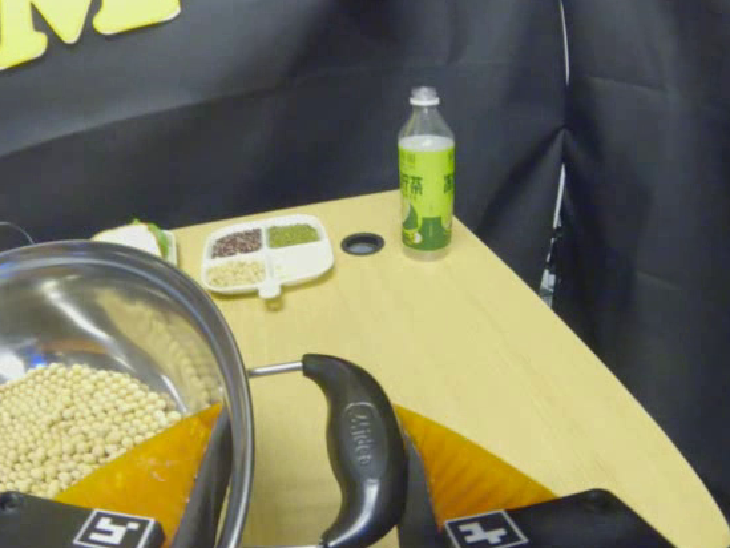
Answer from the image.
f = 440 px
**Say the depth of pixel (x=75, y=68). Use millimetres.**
It's about 508 millimetres away.

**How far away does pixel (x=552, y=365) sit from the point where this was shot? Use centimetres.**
It's 34.5 centimetres away.

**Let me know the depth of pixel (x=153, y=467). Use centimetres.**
The depth is 9.5 centimetres.

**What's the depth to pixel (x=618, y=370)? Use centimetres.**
The camera is 83.9 centimetres from pixel (x=618, y=370).

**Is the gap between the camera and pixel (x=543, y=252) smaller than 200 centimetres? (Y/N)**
Y

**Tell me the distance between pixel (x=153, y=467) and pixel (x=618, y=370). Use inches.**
~39.7 inches

